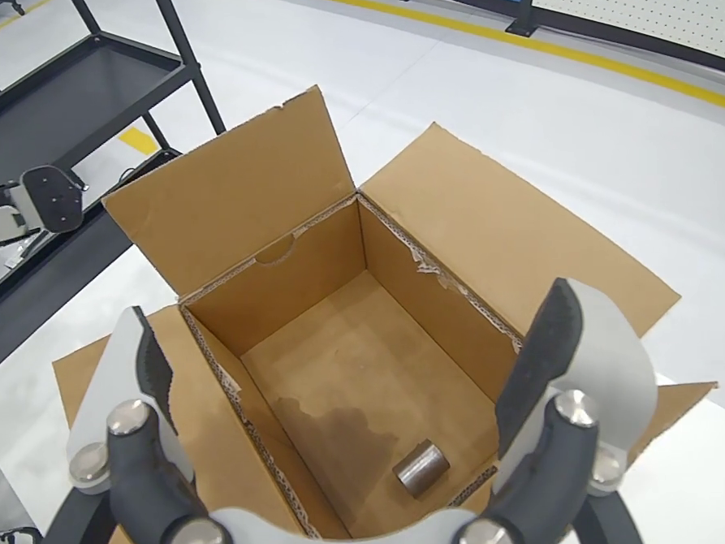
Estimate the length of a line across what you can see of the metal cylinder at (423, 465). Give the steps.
Real size ≈ 5.1 cm
Opposite edges: (402, 486), (440, 450)
Apparent size = sqrt((440 - 402)^2 + (486 - 450)^2) = 52 px
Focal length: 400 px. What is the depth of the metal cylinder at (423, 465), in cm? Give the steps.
Depth = focal length * real size / apparent size = 400 * 5.1 / 52 = 39.2 cm
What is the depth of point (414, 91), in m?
1.81
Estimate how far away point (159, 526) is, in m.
0.07
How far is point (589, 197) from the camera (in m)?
1.42
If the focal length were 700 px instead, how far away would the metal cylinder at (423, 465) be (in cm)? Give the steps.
Depth = focal length * real size / apparent size = 700 * 5.1 / 52 = 68.7 cm
